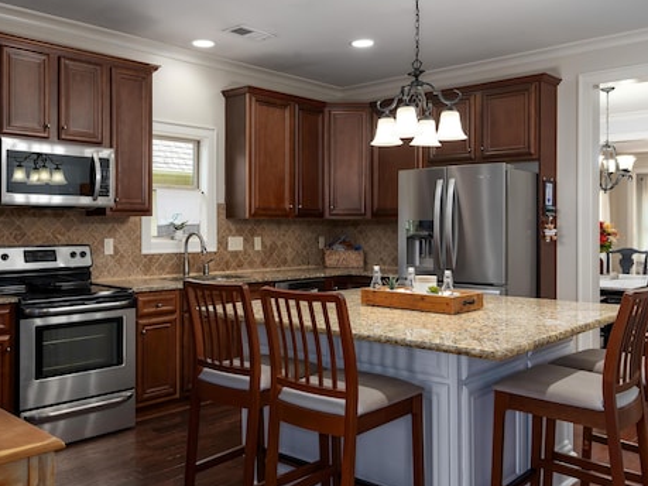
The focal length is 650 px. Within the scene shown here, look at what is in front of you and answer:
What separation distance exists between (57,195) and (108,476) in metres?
1.72

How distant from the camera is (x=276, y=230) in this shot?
5810 millimetres

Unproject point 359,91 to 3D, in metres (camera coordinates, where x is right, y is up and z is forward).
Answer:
(0.33, 1.45, 6.32)

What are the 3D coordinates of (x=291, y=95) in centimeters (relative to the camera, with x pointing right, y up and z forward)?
(-28, 125, 557)

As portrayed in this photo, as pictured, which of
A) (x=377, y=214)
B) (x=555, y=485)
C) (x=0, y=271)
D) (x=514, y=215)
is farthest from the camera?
(x=377, y=214)

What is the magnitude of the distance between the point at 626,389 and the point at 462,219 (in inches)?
107

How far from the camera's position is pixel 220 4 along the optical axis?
3.96 meters

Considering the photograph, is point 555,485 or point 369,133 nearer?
point 555,485

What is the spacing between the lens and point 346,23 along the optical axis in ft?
14.4

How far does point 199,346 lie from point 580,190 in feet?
11.6

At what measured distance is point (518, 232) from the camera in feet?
15.8

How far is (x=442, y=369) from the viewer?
2396mm

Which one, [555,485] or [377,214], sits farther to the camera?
[377,214]

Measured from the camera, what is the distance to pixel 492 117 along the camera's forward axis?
5.18m

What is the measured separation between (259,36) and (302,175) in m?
1.39

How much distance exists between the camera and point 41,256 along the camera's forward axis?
4082 mm

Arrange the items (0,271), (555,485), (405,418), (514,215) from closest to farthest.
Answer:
(405,418) → (555,485) → (0,271) → (514,215)

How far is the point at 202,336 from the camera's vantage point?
2.55 meters

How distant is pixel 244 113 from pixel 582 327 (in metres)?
3.38

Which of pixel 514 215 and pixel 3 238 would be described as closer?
pixel 3 238

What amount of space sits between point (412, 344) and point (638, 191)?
13.2m

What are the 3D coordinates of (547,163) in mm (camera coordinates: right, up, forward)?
(1661, 596, 5035)

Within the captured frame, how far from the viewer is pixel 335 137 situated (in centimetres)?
588
